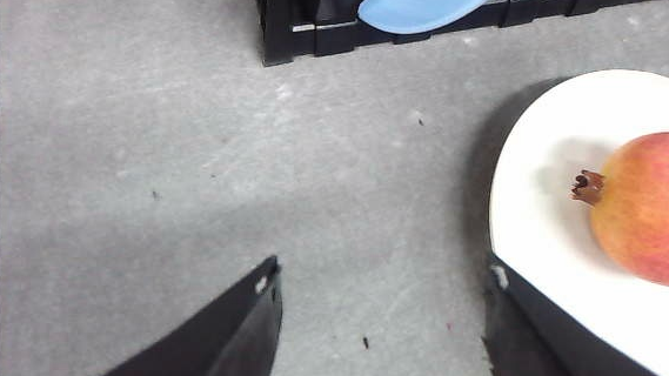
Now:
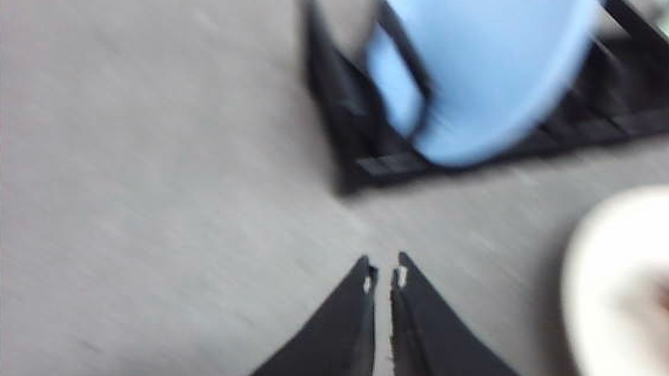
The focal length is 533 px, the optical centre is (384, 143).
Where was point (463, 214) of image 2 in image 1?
[404, 86]
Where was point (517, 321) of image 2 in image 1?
[444, 201]
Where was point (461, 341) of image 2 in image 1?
on the gripper
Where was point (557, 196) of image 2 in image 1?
[504, 69]
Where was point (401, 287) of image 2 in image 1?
on the gripper
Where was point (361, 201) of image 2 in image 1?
[292, 68]
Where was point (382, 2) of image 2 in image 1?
out of view
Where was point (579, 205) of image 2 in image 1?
[524, 79]
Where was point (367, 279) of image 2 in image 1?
on the gripper
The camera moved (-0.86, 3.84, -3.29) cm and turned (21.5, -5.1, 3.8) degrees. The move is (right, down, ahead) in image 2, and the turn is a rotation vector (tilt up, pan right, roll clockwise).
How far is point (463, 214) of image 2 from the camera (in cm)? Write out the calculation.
Match in image 1: (404, 86)
Lens distortion: small
Without the rotation = (404, 86) rotated by (-21.5, 5.1, -3.8) degrees = (457, 287)
Disparity in y = 287 - 214 = 73 px
Pixels from centre = 287 - 143 = 144 px
Depth = (focal length · move down - pixels from centre · move ahead) / disparity = (533 · 3.84 - 144 · (-3.29)) / 73 = (2046.72 - (-473.76)) / 73 = 2520.48 / 73 = 34.5 cm
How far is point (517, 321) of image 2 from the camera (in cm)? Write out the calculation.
Match in image 1: (444, 201)
Lens distortion: small
Without the rotation = (444, 201) rotated by (-21.5, 5.1, -3.8) degrees = (515, 419)
Disparity in y = 419 - 321 = 98 px
Pixels from centre = 419 - 143 = 276 px
Depth = (focal length · move down - pixels from centre · move ahead) / disparity = (533 · 3.84 - 276 · (-3.29)) / 98 = (2046.72 - (-908.04)) / 98 = 2954.76 / 98 = 30.2 cm
